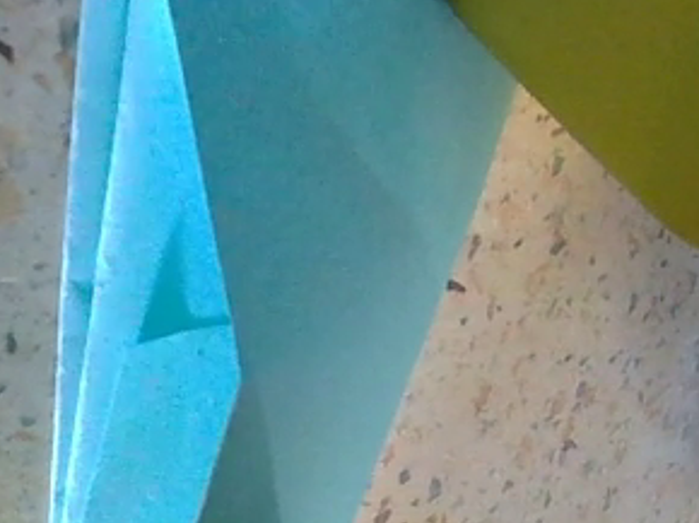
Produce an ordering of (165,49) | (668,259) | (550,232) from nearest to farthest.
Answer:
(165,49)
(550,232)
(668,259)

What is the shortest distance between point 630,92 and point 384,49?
2.5cm

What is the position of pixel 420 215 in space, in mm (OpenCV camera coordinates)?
(8, -5, 105)

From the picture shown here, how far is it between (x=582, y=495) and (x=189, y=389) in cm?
8.9

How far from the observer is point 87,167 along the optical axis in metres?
0.075

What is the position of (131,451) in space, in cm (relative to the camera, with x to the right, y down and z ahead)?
(-2.0, 1.8, 8.5)

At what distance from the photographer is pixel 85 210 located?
76 millimetres

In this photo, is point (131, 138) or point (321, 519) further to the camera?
point (321, 519)

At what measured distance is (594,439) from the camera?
0.151 metres

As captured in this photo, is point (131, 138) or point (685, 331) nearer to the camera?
point (131, 138)

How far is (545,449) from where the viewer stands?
5.57 inches

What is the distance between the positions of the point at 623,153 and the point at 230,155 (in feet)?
0.111

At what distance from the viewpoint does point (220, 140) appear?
0.271 feet

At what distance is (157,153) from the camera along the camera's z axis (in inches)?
3.09

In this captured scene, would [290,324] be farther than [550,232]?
No

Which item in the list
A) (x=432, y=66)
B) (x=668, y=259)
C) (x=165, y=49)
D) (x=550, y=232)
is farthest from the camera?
(x=668, y=259)

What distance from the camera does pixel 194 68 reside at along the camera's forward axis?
7.9 centimetres

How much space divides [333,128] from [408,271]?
22 mm

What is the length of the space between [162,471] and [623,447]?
0.097m

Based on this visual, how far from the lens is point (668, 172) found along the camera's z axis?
0.078 meters

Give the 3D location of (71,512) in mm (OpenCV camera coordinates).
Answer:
(-25, 23, 82)

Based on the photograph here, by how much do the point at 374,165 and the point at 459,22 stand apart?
1.8cm

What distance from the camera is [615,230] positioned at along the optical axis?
0.137 meters
